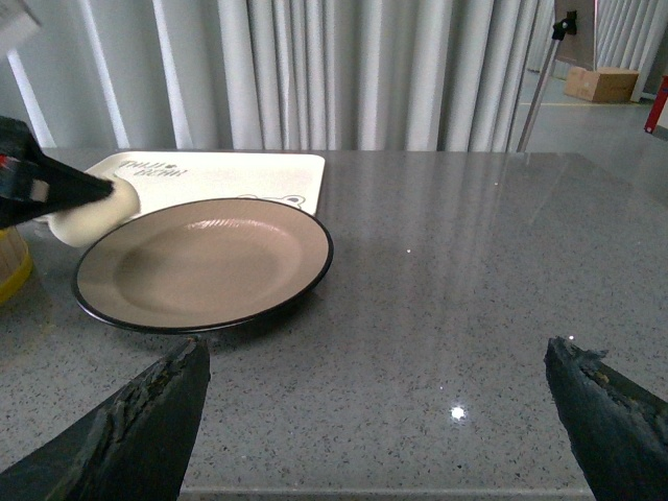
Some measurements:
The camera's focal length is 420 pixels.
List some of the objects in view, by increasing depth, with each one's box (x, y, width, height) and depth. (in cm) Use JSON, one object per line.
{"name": "yellow wooden container", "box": [0, 226, 32, 78], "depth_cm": 40.0}
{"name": "brown plate", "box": [73, 198, 260, 136], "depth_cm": 40.8}
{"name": "cream placemat", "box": [87, 151, 238, 64], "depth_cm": 65.3}
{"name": "gray curtain", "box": [0, 0, 538, 151], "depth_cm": 72.0}

